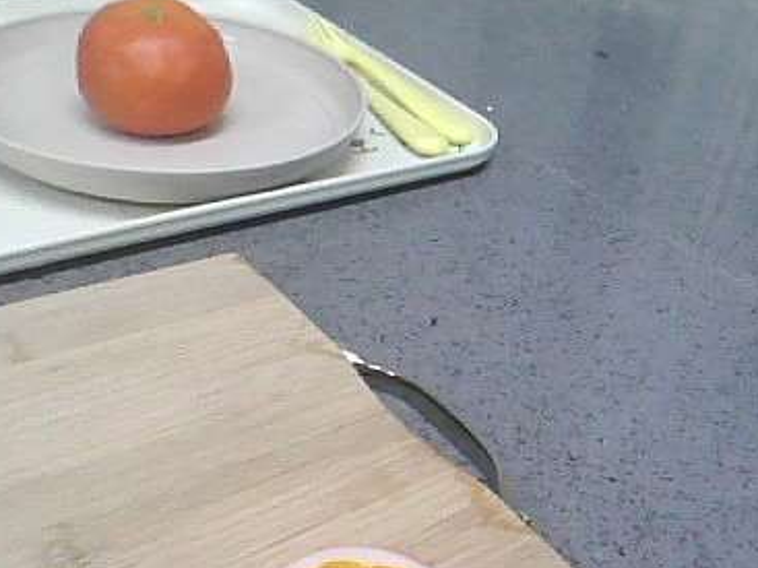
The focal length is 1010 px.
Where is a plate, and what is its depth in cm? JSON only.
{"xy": [290, 122], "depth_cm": 54.6}
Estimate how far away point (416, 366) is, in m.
0.40
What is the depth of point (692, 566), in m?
0.33
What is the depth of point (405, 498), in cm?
31.6
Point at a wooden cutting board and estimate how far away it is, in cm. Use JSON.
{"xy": [65, 486], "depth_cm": 30.1}
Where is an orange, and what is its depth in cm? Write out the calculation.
Pixel: (151, 60)
Edge pixels: (77, 65), (230, 65)
Size in the image = 230 - 77 = 153 px
True size ~ 6.9 cm
Distance = focal length * true size / size in the image = 1010 * 6.9 / 153 = 45.5 cm
